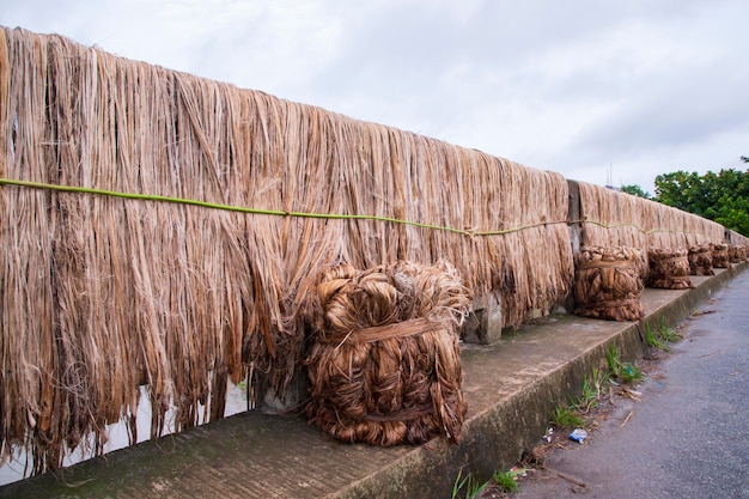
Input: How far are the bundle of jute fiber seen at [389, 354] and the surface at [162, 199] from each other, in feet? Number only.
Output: 2.4
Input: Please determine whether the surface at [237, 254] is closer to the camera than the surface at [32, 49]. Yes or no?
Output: No.
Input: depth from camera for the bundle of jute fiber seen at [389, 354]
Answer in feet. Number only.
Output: 4.8
